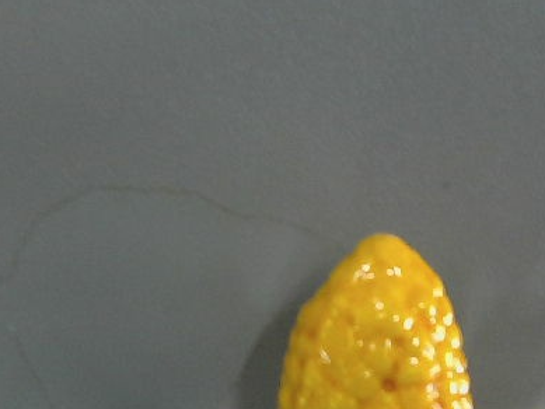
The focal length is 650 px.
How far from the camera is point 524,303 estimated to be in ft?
0.514

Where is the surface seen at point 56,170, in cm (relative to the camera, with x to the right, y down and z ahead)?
(-4.9, -0.8, 15.2)

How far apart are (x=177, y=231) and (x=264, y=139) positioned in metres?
0.030

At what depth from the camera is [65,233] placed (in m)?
0.155

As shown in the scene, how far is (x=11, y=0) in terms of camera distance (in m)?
0.143

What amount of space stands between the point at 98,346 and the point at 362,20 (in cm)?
10.0

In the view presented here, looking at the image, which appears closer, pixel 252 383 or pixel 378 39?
pixel 378 39

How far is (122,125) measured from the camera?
149 millimetres

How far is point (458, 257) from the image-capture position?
0.506 ft

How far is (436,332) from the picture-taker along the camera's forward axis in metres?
0.135

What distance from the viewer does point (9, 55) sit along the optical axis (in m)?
0.146

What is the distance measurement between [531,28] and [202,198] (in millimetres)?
83

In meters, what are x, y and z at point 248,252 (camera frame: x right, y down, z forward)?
(-0.006, 0.012, 0.155)

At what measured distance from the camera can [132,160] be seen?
0.495 ft

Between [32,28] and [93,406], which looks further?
[93,406]

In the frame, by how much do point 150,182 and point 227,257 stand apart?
25mm

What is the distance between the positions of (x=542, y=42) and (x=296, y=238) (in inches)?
2.79

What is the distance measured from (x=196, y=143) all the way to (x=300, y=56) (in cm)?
3.0

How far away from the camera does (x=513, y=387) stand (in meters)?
0.162

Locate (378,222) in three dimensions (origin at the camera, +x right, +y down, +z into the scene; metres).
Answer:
(0.025, 0.004, 0.153)

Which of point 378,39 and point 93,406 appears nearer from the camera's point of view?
point 378,39
